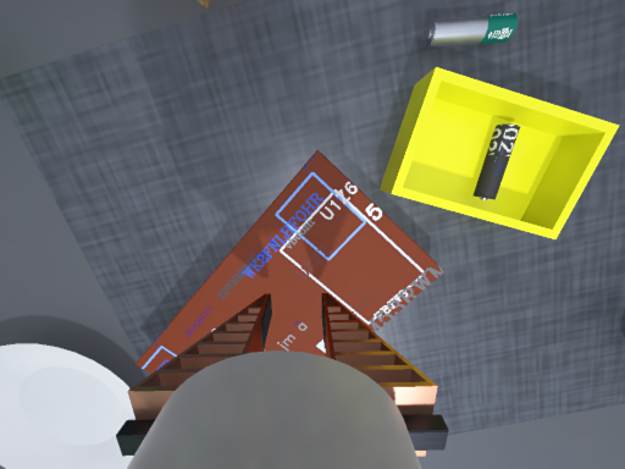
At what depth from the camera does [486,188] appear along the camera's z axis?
174 mm

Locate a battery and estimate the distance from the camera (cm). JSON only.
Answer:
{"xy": [496, 160], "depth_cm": 16.9}

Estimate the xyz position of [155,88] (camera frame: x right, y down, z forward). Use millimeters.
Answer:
(-111, -103, 172)

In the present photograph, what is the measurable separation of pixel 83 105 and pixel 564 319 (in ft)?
1.41

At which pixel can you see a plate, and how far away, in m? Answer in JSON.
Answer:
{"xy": [60, 410], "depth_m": 0.246}

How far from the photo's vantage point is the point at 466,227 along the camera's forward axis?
198mm

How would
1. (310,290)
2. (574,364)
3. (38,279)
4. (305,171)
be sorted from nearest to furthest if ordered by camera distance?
(305,171)
(310,290)
(38,279)
(574,364)

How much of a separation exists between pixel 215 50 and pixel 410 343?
283 millimetres

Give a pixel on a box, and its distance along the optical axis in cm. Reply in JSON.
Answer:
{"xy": [304, 264], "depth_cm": 17.9}

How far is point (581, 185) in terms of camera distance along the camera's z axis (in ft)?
0.52

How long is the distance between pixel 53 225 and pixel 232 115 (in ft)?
0.58

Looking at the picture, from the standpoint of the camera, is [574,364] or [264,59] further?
[574,364]

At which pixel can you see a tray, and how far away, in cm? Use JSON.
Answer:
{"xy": [463, 145], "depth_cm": 17.9}

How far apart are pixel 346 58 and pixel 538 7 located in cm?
12.8

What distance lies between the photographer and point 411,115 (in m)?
0.16

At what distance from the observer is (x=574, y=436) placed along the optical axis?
259 millimetres

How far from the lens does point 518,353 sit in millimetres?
230

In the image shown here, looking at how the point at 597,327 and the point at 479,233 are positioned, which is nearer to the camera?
the point at 479,233

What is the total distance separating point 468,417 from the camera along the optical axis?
251mm

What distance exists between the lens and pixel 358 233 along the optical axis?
173 mm

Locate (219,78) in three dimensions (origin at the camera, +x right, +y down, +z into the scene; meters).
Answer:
(-0.065, -0.109, 0.170)
